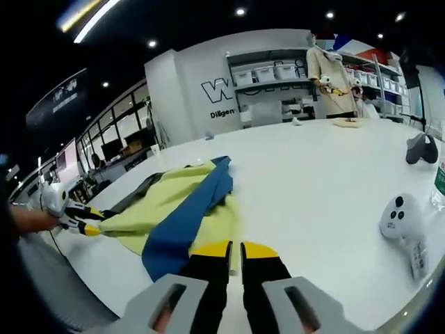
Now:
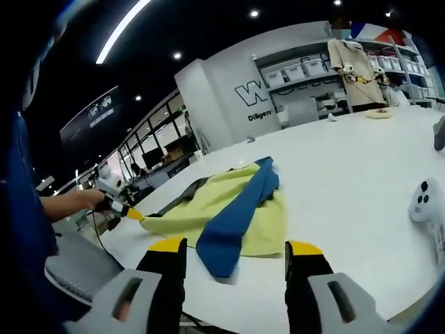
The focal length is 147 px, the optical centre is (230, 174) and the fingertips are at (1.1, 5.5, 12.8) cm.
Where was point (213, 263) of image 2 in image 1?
[158, 274]
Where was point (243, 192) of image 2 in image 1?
[194, 194]
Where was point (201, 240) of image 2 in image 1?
[146, 247]
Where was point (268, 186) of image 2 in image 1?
[220, 190]
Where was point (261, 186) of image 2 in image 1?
[213, 189]
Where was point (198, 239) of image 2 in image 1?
[144, 245]
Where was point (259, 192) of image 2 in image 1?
[210, 195]
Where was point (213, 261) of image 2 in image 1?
[158, 271]
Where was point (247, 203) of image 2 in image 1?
[197, 207]
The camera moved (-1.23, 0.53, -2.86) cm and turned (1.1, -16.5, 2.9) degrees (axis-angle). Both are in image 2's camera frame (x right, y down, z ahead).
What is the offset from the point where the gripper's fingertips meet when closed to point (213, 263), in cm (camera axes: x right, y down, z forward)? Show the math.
Same point in image 1: (158, 274)
Lens distortion: too large to triangulate
Depth by eye ≈ 18.3 cm
Right of the camera ≈ -2.5 cm
Down from the camera ≈ 12.8 cm
Offset = (right, down, depth) − fingertips = (-2.5, 12.8, 18.3) − (1.1, 5.5, 12.8) = (-3.6, 7.3, 5.5) cm
Would the fingertips close on that exact spot? no
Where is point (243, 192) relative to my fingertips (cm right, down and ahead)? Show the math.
Same point in image 1: (194, 194)
Lens distortion: small
With the camera's turn undone = (194, 194) rotated by (-1.1, 16.5, -2.9) degrees = (238, 197)
Disparity in x = 238 − 243 = -5 px, too small to triangulate
Depth by eye ≈ 32.4 cm
Right of the camera = (x − centre x) × depth / focal length = (243 − 230) × 32.4 / 147 = 2.9 cm
Down from the camera = (y − centre y) × depth / focal length = (192 − 174) × 32.4 / 147 = 4.0 cm
Offset = (right, down, depth) − fingertips = (2.9, 4.0, 32.4) − (1.1, 5.5, 12.8) = (1.8, -1.5, 19.6) cm
Would the fingertips close on that exact spot? no
